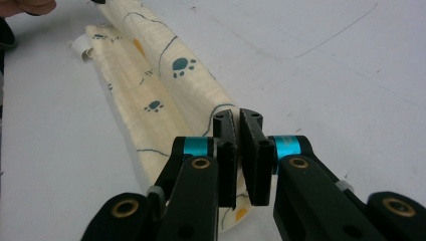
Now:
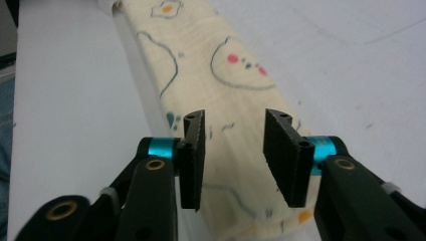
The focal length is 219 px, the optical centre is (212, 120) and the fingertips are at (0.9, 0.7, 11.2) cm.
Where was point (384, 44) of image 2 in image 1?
[311, 56]
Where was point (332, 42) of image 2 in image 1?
[268, 60]
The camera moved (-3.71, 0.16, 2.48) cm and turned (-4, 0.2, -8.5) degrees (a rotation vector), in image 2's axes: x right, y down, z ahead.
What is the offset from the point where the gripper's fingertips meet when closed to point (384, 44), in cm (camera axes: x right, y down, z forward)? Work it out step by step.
Match in image 1: (311, 56)
Lens distortion: small
Without the rotation = (311, 56) rotated by (4, -0.2, 8.5) degrees = (322, 55)
Parallax in x = 322 - 384 = -62 px
Pixels from centre = 322 - 212 = 110 px
Depth = (focal length * move right - pixels from centre * move ahead) / parallax = (219 * (-3.71) - 110 * 2.48) / (-62) = (-812.49 - 272.8) / (-62) = -1085.29 / (-62) = 17.5 cm
Right of the camera = (x - centre x) * depth / focal length = (384 - 212) * 17.5 / 219 = 13.7 cm
Down from the camera = (y - centre y) * depth / focal length = (44 - 120) * 17.5 / 219 = -6.1 cm
From the fingertips = (right, down, depth) - fingertips = (13.7, -6.1, 17.5) - (0.9, 0.7, 11.2) = (12.8, -6.8, 6.3) cm
Is that point where the fingertips would close? no
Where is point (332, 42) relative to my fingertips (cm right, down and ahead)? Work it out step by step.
Match in image 1: (268, 60)
Lens distortion: small
Without the rotation = (268, 60) rotated by (4, -0.2, 8.5) degrees = (278, 52)
Parallax in x = 278 - 332 = -54 px
Pixels from centre = 278 - 212 = 66 px
Depth = (focal length * move right - pixels from centre * move ahead) / parallax = (219 * (-3.71) - 66 * 2.48) / (-54) = (-812.49 - 163.68) / (-54) = -976.17 / (-54) = 18.1 cm
Right of the camera = (x - centre x) * depth / focal length = (332 - 212) * 18.1 / 219 = 9.9 cm
Down from the camera = (y - centre y) * depth / focal length = (42 - 120) * 18.1 / 219 = -6.4 cm
From the fingertips = (right, down, depth) - fingertips = (9.9, -6.4, 18.1) - (0.9, 0.7, 11.2) = (9.0, -7.1, 6.9) cm
Is that point where the fingertips would close? no
